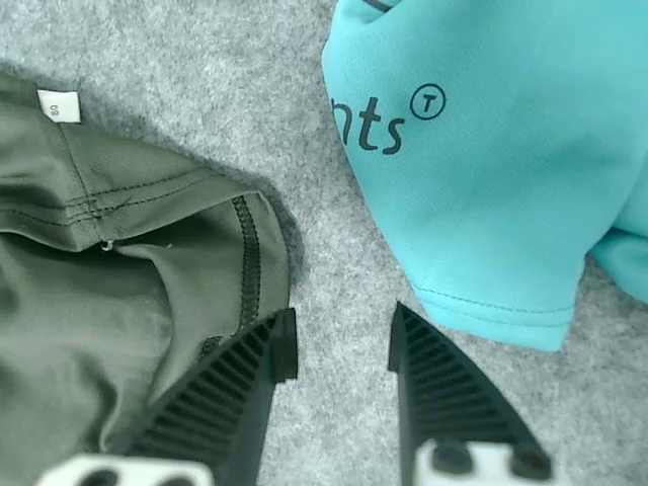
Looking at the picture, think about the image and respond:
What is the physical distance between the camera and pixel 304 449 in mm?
202

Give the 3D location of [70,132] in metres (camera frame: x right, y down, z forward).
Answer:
(-0.092, -0.041, 0.168)

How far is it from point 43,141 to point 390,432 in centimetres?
17.8

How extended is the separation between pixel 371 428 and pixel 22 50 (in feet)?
0.71

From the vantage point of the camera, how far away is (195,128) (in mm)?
186

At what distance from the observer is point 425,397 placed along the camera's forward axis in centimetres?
9.4

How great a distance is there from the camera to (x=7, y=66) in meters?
0.19

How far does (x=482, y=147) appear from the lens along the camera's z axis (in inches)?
5.60

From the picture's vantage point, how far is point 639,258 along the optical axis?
14.8 cm

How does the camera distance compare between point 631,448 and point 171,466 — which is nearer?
point 171,466

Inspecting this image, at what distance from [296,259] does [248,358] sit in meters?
0.08

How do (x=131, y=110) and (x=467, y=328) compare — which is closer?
(x=467, y=328)

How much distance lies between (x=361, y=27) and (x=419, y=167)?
47 mm

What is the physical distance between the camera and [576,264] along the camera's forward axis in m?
0.14

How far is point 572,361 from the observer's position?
0.18 m

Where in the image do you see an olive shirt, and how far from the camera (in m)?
[91,295], 0.163 m

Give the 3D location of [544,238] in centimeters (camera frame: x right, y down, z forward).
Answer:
(7.0, -0.2, 14.4)
